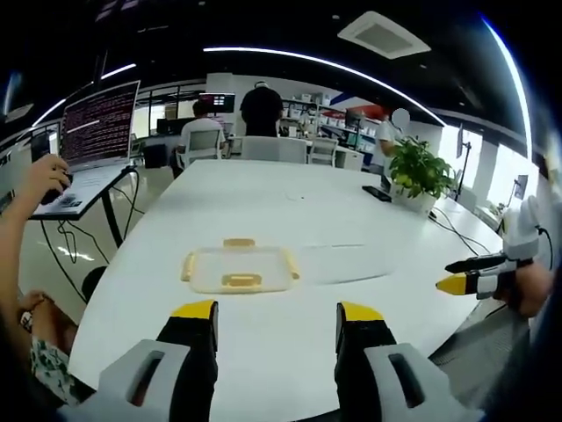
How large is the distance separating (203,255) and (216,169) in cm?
65.6

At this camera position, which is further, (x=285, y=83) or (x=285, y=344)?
(x=285, y=83)

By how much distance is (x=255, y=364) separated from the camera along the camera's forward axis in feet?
0.566

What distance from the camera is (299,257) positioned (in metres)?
0.369

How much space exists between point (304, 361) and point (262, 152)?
115.9cm

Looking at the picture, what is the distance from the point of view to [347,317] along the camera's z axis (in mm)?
85

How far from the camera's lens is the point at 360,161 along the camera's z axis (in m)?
3.429

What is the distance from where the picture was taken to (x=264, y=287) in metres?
0.284

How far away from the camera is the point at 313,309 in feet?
0.851

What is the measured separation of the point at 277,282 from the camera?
29.7 cm

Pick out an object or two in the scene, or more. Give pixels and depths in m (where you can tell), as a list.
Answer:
- dark flat phone (382, 194): 0.803 m
- open laptop (93, 145)
- green potted plant (418, 170): 0.638 m

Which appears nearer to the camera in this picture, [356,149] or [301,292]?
[301,292]

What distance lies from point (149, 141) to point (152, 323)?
16.481 feet

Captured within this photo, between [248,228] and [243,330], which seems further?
[248,228]

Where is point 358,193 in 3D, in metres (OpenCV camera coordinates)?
(0.367, -0.109, 0.797)

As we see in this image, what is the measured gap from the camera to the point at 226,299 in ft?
0.845

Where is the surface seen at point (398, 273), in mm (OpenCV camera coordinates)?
(267, 125, 340)

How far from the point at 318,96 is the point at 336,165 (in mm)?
3204
